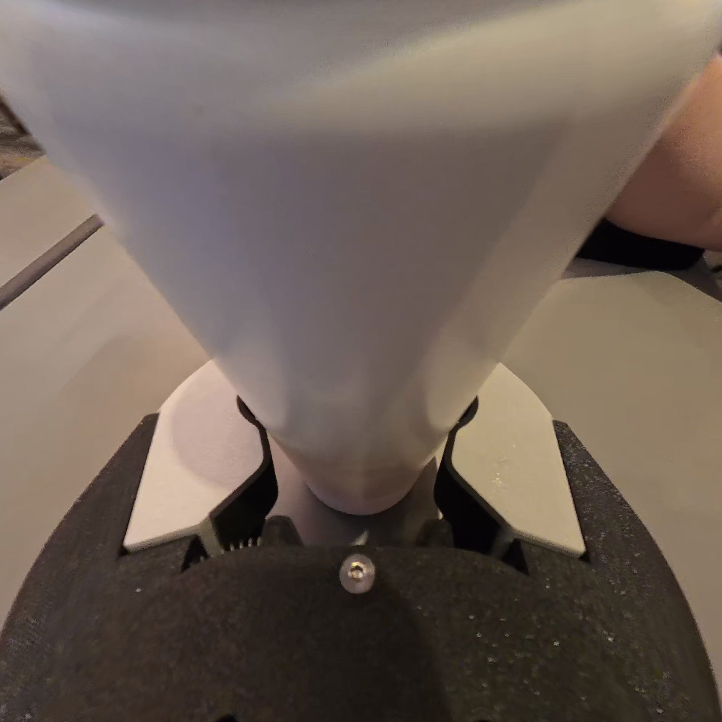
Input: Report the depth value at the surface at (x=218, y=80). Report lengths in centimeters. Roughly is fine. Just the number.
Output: 3
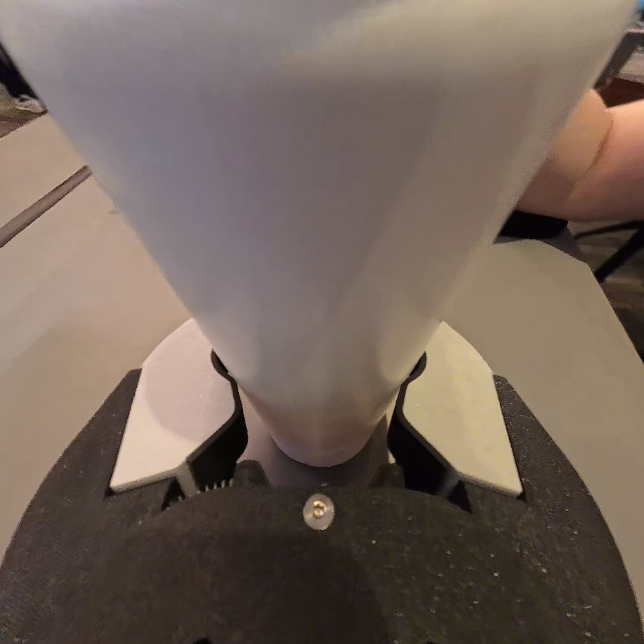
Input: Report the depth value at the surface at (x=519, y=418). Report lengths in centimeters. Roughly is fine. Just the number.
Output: 7
